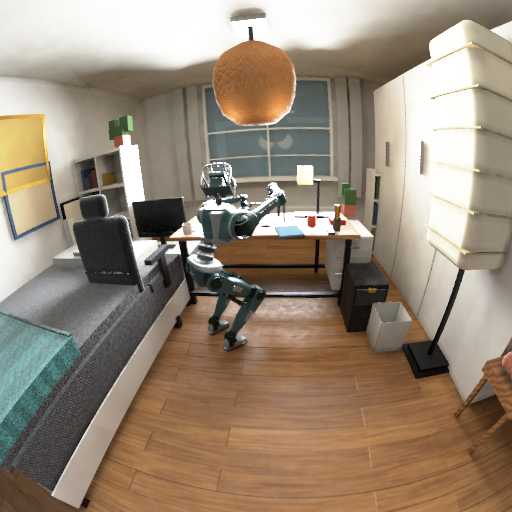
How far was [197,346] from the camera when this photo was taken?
72.83 inches

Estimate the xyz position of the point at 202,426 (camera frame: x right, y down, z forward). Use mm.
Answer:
(-316, 1007, 1194)

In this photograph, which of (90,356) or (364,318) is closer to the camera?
(90,356)

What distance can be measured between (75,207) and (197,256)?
206.1 centimetres

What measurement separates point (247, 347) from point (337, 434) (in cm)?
95.5

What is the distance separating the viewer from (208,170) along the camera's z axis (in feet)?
13.03

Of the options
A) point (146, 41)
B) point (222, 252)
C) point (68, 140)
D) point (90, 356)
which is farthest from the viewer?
point (222, 252)

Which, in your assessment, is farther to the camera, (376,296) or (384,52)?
(384,52)

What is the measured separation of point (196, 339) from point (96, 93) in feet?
11.37

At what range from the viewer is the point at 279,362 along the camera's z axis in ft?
5.46

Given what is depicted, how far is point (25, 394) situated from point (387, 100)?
12.362 feet

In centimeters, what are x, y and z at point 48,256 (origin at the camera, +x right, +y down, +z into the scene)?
(-226.5, 0.5, 203.0)

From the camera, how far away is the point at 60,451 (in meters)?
0.62

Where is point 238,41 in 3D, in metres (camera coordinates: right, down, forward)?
(-0.184, -2.253, 1.901)

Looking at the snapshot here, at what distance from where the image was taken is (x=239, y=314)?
1770mm

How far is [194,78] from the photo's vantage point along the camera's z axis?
3.00 meters

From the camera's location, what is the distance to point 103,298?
54.88 inches

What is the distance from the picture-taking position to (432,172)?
62.78 inches

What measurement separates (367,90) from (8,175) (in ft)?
16.20

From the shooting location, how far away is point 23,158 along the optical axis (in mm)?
1527

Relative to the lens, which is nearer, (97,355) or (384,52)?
(97,355)

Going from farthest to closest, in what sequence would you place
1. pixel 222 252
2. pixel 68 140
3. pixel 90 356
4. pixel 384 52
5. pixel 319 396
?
pixel 222 252 → pixel 68 140 → pixel 384 52 → pixel 319 396 → pixel 90 356

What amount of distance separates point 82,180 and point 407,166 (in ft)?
12.01
